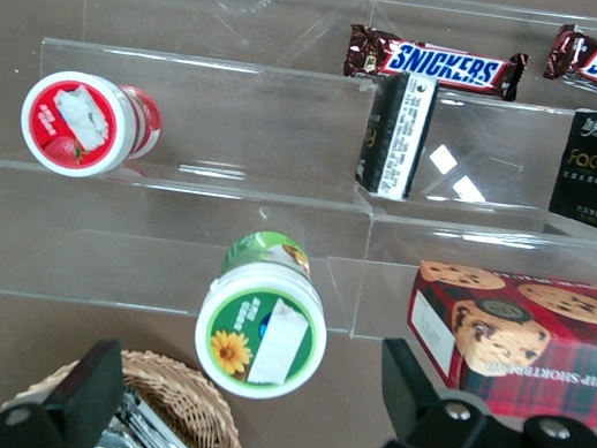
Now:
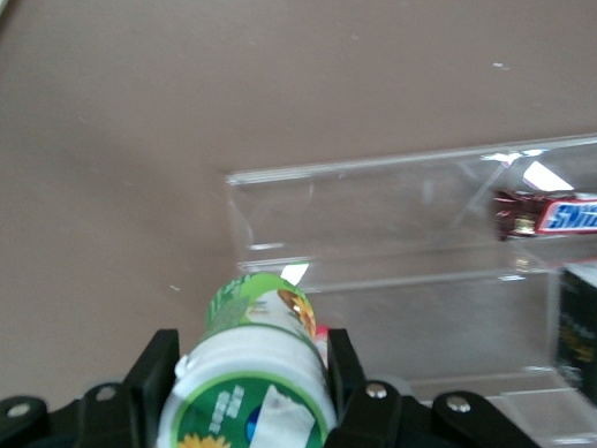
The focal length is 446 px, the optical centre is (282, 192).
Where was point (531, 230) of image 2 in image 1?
[376, 68]
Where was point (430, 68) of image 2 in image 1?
out of view
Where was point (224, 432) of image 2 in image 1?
moved
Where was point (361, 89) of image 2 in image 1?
out of view
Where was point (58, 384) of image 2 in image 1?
out of view
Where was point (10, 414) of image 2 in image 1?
on the gripper
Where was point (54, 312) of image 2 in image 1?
out of view
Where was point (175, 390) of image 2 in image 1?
moved
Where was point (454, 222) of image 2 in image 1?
[313, 64]
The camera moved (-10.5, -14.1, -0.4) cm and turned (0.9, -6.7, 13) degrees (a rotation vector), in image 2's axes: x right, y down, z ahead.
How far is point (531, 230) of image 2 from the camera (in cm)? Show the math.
In image 1: (376, 68)
Lens distortion: small
Corrected for the turn = (376, 68) rotated by (-0.9, 6.7, -13) degrees = (400, 48)
Shift in y = 48 − 230 = -182 px
Pixels from centre = 48 − 192 = -144 px
Depth = (focal length × move down − pixels from centre × move ahead) ÷ shift = (446 × (-14.1) − (-144) × (-0.4)) ÷ (-182) = (-6288.6 − 57.6) ÷ (-182) = -6346.2 ÷ (-182) = 34.9 cm
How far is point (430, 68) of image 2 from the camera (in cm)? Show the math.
In image 1: out of view, so can't triangulate
Depth by eye ≈ 37.5 cm
